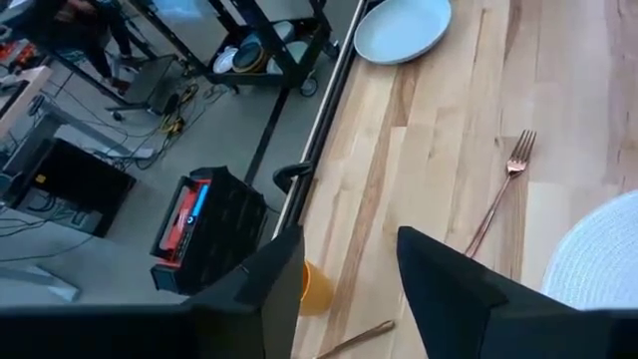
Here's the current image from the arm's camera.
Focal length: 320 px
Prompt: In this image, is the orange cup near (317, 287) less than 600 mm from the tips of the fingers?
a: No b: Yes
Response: b

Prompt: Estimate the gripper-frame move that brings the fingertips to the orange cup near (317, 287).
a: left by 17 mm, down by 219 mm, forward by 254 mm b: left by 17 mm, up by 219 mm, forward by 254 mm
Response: a

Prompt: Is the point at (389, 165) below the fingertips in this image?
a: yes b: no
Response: b

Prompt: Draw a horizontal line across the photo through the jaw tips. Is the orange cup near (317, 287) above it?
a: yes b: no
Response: b

